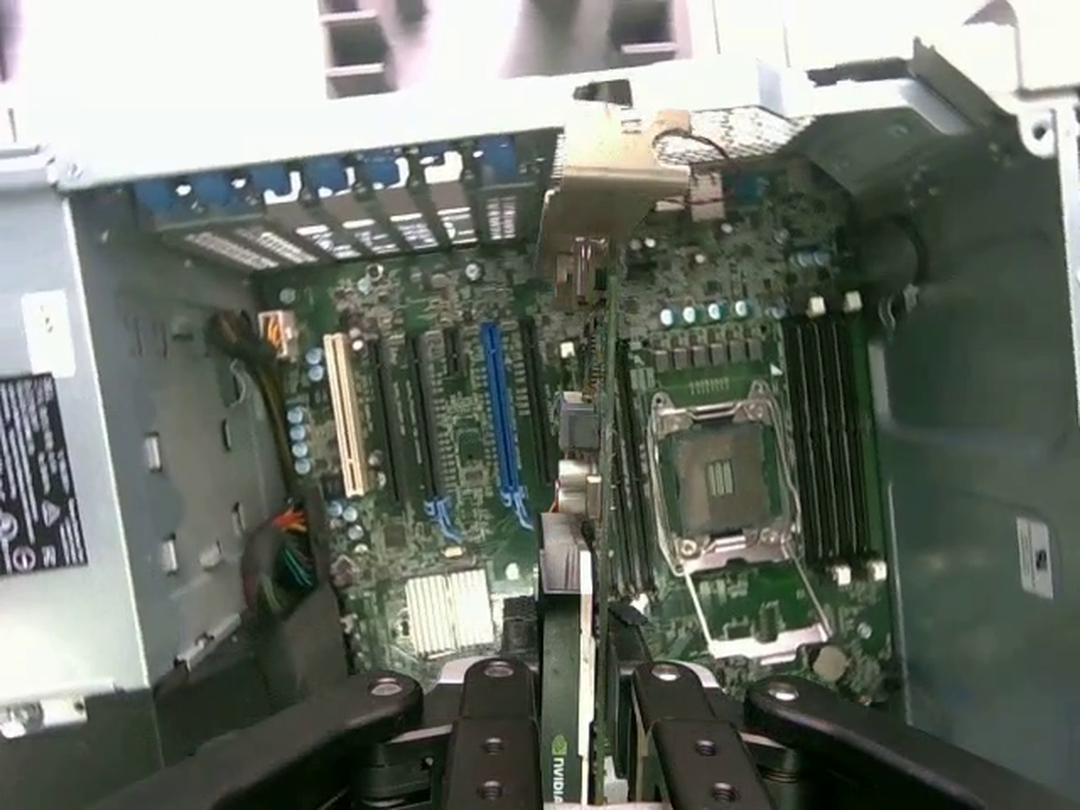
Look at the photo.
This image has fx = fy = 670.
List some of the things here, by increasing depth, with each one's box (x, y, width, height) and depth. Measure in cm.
- metal computer case: [0, 27, 1080, 768]; 26.7 cm
- green motherboard: [260, 165, 633, 537]; 36.6 cm

